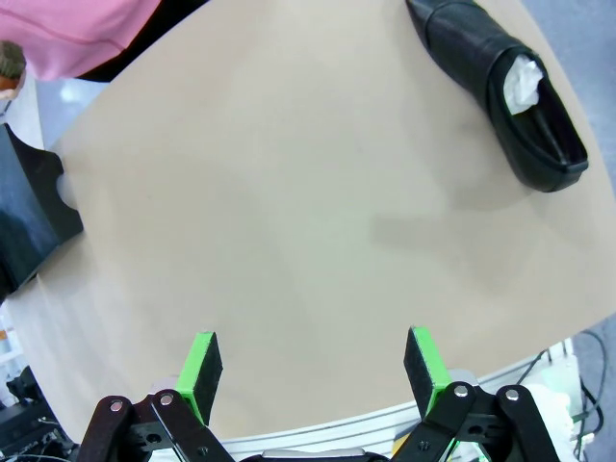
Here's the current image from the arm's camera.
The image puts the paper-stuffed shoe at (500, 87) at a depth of 245 millimeters.
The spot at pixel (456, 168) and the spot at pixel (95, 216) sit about 529 millimeters from each other.
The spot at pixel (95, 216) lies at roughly 498 millimeters from the camera.
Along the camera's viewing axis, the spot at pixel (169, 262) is 464 millimeters out.
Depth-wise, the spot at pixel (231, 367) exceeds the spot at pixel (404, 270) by 82 millimeters.
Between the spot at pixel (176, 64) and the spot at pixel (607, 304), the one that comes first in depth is the spot at pixel (607, 304).
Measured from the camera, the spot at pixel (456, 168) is 346 millimeters away.
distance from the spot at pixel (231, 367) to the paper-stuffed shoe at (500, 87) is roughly 462 millimeters
